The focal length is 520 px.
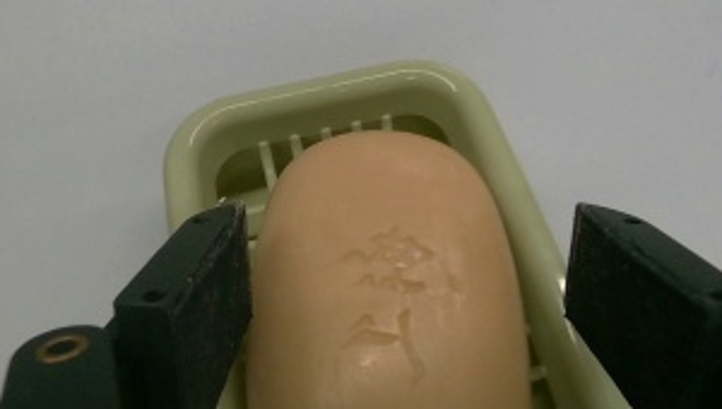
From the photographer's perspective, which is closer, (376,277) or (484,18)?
(376,277)

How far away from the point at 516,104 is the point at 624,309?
106 millimetres

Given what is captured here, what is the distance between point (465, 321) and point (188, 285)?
0.130 ft

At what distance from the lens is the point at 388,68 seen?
138 mm

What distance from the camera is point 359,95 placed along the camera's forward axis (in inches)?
5.44

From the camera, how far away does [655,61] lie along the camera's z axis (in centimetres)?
18.1

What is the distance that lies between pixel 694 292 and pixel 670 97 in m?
0.131

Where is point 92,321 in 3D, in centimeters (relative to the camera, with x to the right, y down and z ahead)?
(-7.3, 3.2, 14.1)

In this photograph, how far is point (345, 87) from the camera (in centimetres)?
13.7

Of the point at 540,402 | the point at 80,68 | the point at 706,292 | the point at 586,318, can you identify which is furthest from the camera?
the point at 80,68

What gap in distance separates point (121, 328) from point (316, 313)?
0.027 metres

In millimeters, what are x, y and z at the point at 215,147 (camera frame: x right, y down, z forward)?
(-37, -15, 134)

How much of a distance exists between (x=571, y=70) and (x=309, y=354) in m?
0.146

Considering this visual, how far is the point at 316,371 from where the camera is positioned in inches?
2.95

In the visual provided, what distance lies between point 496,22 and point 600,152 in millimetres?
60

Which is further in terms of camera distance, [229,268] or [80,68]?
[80,68]

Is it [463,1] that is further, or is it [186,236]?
[463,1]

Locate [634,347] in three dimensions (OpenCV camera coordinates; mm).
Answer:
(40, 21, 77)

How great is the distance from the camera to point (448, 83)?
0.454 ft

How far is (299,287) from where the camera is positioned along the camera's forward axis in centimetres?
8.1

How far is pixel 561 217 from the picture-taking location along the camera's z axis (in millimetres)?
155

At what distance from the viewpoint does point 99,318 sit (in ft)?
0.463

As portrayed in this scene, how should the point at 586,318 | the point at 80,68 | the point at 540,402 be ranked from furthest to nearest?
the point at 80,68
the point at 540,402
the point at 586,318
